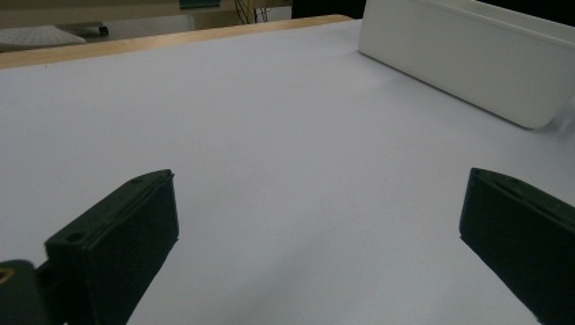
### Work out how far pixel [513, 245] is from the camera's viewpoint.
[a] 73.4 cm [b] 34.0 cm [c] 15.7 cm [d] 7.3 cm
d

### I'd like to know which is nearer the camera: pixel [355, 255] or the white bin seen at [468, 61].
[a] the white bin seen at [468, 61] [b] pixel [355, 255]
b

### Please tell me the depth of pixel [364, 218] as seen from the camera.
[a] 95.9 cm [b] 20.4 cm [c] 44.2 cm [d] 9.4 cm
b

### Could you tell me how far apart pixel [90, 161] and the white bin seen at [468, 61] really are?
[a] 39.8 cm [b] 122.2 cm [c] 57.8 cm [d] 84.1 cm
a

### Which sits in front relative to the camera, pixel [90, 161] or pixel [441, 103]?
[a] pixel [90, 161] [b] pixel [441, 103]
a

